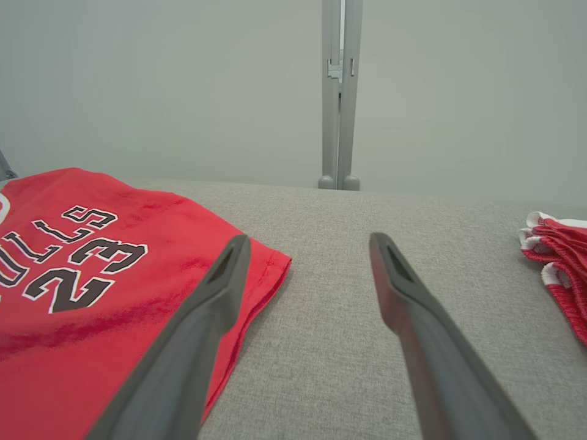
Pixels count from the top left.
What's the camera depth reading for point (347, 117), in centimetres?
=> Around 63.0 cm
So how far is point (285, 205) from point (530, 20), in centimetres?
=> Around 52.6 cm
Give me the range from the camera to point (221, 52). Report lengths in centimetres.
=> Around 60.3 cm
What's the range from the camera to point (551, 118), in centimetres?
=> Around 53.5 cm
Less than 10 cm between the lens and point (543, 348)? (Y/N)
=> N
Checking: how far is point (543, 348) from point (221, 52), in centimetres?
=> Around 67.3 cm
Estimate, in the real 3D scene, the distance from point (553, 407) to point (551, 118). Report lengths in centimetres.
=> Around 57.6 cm
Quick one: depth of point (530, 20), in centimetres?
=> Around 47.3 cm
